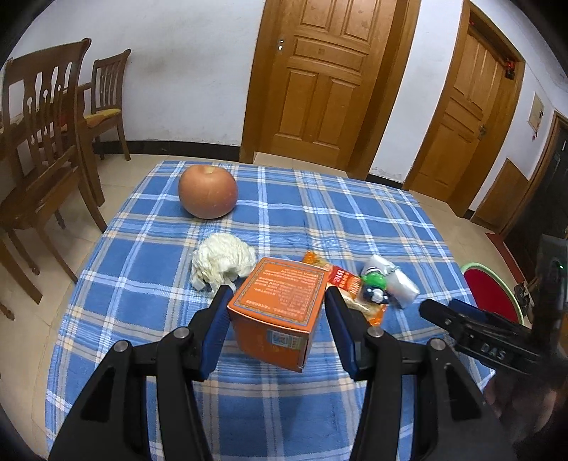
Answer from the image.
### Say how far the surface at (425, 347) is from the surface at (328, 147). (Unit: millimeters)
1780 mm or so.

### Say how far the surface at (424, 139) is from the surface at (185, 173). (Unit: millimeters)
1745 mm or so.

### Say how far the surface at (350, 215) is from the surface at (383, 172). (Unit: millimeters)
1478 mm or so.

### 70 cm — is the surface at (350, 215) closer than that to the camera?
Yep

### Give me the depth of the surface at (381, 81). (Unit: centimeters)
I'd say 115.8 cm.

